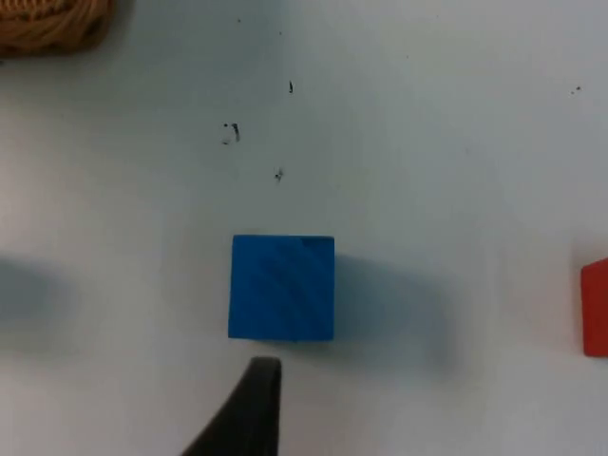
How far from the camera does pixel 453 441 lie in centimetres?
30.2

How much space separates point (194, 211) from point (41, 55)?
13.7cm

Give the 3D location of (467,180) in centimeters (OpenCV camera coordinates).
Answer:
(9.3, -3.6, 33.0)

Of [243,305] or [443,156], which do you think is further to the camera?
[443,156]

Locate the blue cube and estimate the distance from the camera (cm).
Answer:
[282,288], 27.1 cm

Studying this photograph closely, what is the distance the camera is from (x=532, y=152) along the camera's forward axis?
13.05 inches

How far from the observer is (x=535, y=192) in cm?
32.7

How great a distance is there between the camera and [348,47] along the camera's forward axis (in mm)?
349

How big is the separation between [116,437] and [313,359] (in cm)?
11.2

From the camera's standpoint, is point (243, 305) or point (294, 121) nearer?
point (243, 305)

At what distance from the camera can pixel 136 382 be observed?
1.031ft

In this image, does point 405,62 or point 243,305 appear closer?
point 243,305

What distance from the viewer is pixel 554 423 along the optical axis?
0.992 feet

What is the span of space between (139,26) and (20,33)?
8.9 centimetres

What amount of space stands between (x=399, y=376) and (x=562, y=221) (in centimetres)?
12.5

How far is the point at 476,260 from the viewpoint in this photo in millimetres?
320

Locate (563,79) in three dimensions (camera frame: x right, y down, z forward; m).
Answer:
(0.151, -0.096, 0.340)

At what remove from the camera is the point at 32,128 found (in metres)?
0.345
